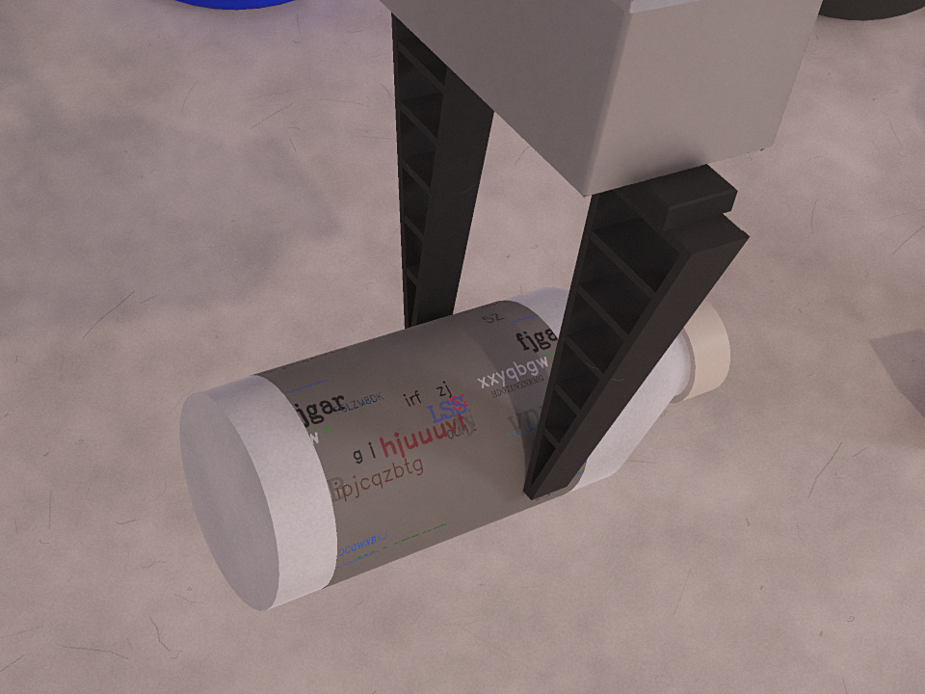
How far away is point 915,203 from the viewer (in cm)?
63.6

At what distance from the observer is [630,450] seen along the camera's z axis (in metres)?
0.38

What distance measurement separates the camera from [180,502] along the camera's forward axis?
0.53m

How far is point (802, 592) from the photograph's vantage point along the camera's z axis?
510 millimetres

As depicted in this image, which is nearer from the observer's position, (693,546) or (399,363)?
(399,363)

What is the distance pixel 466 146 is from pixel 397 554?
0.333ft

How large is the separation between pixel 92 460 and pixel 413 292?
0.20 m

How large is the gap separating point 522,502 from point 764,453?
0.685 feet

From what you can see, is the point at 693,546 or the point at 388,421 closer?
the point at 388,421

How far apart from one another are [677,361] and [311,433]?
11.5 centimetres

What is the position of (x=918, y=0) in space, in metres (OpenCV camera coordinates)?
(0.227, -0.172, 0.711)

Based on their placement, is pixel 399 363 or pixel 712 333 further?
pixel 712 333

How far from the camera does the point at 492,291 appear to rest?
0.59 metres

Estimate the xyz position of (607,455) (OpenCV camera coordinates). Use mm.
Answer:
(38, 28, 372)

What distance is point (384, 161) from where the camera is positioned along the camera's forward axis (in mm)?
642

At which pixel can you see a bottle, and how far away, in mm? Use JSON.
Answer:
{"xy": [400, 442], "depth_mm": 336}

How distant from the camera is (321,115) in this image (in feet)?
2.17

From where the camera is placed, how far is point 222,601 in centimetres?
50.0
